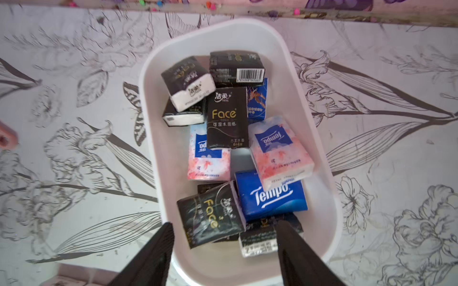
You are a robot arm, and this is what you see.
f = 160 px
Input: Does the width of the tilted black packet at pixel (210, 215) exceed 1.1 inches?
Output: yes
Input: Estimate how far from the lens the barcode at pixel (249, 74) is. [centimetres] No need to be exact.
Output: Looks like 18 centimetres.
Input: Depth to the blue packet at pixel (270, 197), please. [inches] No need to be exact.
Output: 7 inches from the camera.
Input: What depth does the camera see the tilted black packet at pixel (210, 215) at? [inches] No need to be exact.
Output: I'd say 7 inches.
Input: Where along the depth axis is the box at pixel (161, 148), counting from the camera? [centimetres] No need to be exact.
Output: Maybe 18 centimetres.
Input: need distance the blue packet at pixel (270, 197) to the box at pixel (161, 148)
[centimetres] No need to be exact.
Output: Around 13 centimetres.
